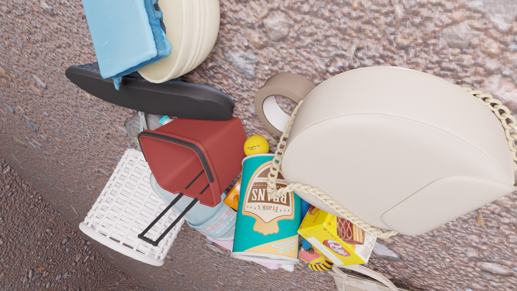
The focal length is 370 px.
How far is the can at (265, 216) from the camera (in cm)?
55.6
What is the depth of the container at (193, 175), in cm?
57.3
